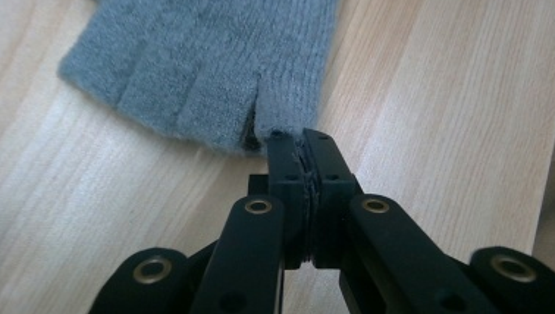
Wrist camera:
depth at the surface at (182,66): 121 mm.
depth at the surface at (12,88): 119 mm.
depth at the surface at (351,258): 79 mm.
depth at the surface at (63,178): 114 mm.
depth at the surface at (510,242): 133 mm.
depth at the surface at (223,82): 122 mm.
